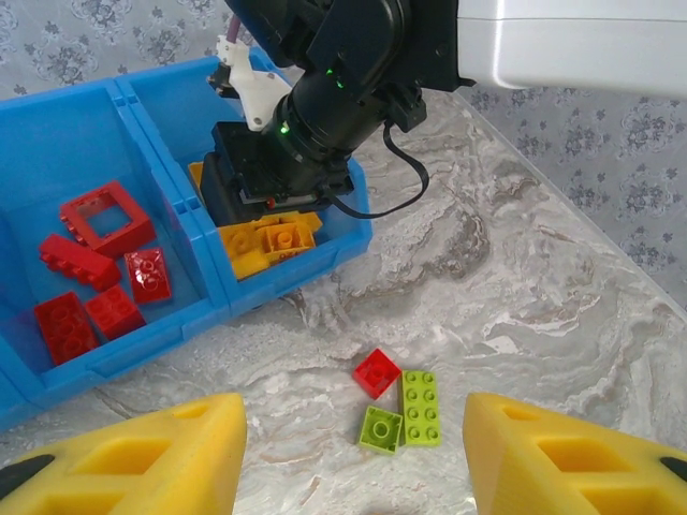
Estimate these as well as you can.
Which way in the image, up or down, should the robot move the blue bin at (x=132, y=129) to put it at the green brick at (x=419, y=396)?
down
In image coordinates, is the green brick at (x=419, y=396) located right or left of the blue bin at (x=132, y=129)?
right
